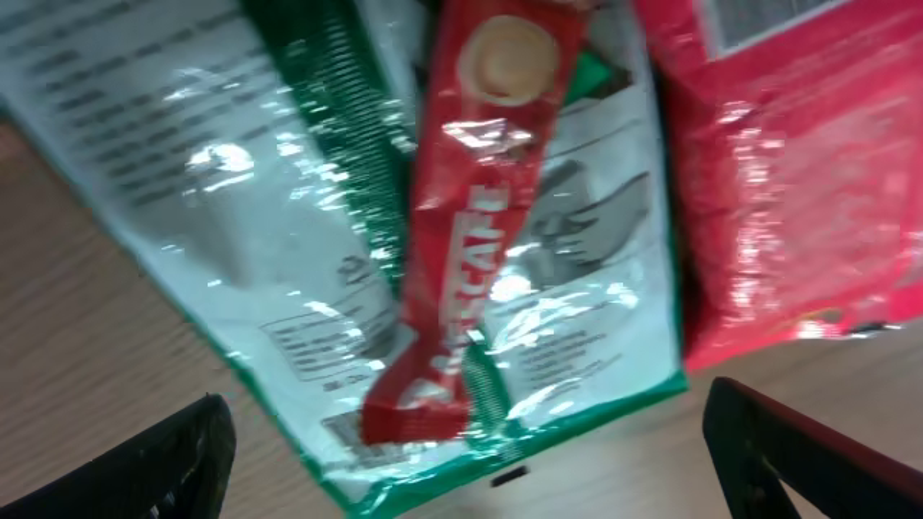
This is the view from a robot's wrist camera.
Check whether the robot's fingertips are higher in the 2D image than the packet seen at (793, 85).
no
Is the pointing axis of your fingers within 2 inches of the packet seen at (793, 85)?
no
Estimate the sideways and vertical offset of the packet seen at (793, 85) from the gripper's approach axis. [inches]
right 3.0, up 2.5
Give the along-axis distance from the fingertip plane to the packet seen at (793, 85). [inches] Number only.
1.5
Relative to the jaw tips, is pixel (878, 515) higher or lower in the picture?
lower
